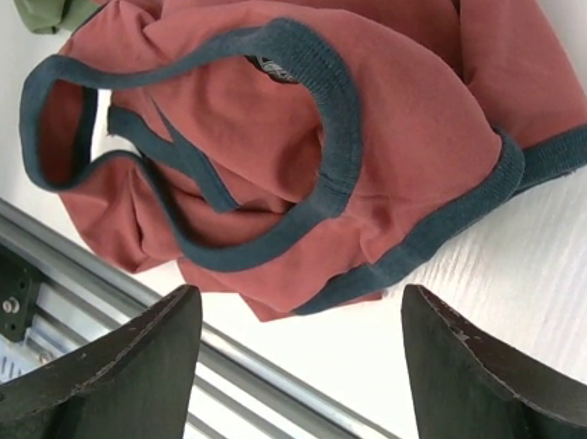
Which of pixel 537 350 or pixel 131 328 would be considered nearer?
pixel 131 328

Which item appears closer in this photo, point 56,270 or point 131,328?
point 131,328

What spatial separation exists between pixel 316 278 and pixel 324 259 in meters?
0.012

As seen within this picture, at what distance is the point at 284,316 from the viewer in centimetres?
34.9

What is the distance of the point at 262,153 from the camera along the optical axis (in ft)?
0.862

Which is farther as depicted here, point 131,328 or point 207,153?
point 207,153

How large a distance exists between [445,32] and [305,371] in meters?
0.221

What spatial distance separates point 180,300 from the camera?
125mm

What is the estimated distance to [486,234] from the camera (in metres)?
0.288

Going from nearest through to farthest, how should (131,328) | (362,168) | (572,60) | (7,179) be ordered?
1. (131,328)
2. (362,168)
3. (572,60)
4. (7,179)

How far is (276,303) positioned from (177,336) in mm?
193

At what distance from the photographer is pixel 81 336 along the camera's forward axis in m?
0.448

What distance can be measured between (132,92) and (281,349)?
184 mm

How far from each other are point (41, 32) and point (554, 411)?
0.461m

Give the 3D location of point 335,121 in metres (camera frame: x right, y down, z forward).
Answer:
(0.015, -0.034, 0.187)

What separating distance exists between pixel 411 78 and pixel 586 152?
0.314 ft

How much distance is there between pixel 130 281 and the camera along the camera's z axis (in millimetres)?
421

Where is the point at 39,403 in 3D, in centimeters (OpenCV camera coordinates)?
(-3.3, 2.4, 7.1)

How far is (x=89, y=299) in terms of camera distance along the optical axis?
441 millimetres

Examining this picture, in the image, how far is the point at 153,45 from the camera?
26.1 cm

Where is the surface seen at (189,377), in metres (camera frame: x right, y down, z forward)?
(-0.025, 0.038, 0.133)

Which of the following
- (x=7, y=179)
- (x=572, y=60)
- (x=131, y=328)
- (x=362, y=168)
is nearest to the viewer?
(x=131, y=328)

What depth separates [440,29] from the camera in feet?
0.767
